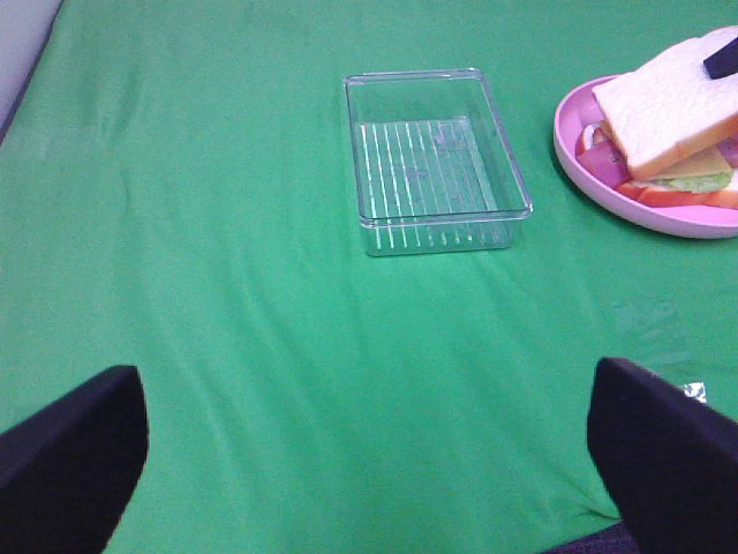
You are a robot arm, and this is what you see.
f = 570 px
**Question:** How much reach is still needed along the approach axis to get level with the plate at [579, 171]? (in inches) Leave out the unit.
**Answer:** 14.9

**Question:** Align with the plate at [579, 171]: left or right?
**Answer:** right

